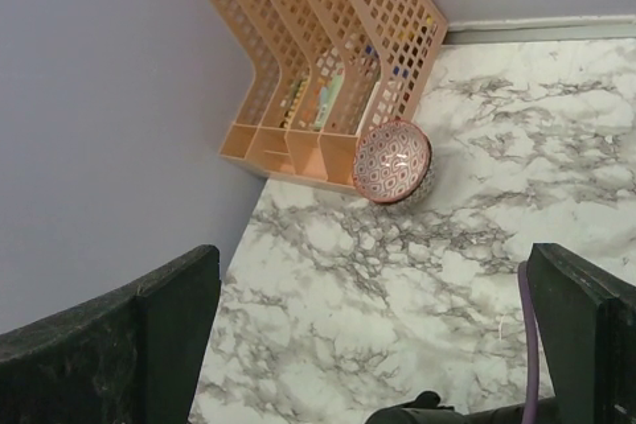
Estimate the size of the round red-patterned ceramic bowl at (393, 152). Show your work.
Real span ≈ 11.5 cm
Opposite edges: (380, 202), (403, 122)
Span in pixels = √((403 - 380)² + (202 - 122)²) = 83 px
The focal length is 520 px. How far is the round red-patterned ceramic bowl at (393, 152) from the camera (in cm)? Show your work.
Depth = focal length × real span / span in pixels = 520 × 11.5 / 83 = 72.0 cm
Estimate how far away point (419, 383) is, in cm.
63.1
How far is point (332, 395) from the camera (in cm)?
69.5
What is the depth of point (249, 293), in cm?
87.1
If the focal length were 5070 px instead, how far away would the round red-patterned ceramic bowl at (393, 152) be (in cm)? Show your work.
Depth = focal length × real span / span in pixels = 5070 × 11.5 / 83 = 702.5 cm
